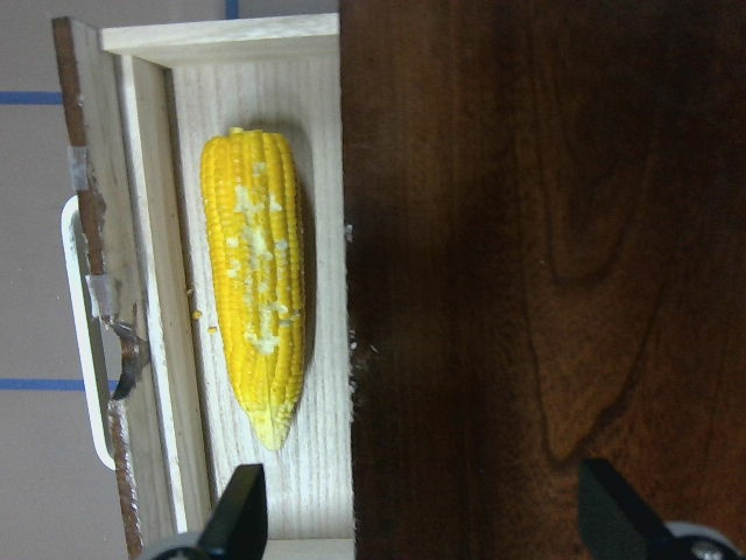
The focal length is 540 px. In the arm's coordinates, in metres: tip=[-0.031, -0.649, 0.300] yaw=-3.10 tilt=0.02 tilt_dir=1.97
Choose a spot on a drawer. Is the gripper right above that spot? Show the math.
Drawer: pixel (154, 90)
Where the gripper would land: (403, 383)
Error right in the image ≈ -0.132 m
Error up in the image ≈ 0.146 m
Image right, in the arm's axes = (cos(yaw), sin(yaw)) = (cos(-3.10), sin(-3.10)) = (-0.999, -0.042)
Image up, in the arm's axes = (-sin(yaw), cos(yaw)) = (0.042, -0.999)
Move = error right × image right + error up × image up = -0.132 × (-0.999, -0.042) + 0.146 × (0.042, -0.999) = (0.138, -0.140) m
Goal = tip + move = (-0.031, -0.649) + (0.138, -0.140) = (0.107, -0.789) m
Length of the move = √(0.138² + (-0.140)²) = 0.197 m
Lined up (within 0.02 m)? 0.197 ≥ 0.02, so no
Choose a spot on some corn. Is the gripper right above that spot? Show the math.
Corn: pixel (250, 193)
Where the gripper would land: (403, 383)
Error right in the image ≈ -0.074 m
Error up in the image ≈ 0.088 m
Image right, in the arm's axes = (cos(yaw), sin(yaw)) = (cos(-3.10), sin(-3.10)) = (-0.999, -0.042)
Image up, in the arm's axes = (-sin(yaw), cos(yaw)) = (0.042, -0.999)
Move = error right × image right + error up × image up = -0.074 × (-0.999, -0.042) + 0.088 × (0.042, -0.999) = (0.078, -0.085) m
Goal = tip + move = (-0.031, -0.649) + (0.078, -0.085) = (0.047, -0.734) m
Length of the move = √(0.078² + (-0.085)²) = 0.115 m
Lined up (within 0.02 m)? 0.115 ≥ 0.02, so no
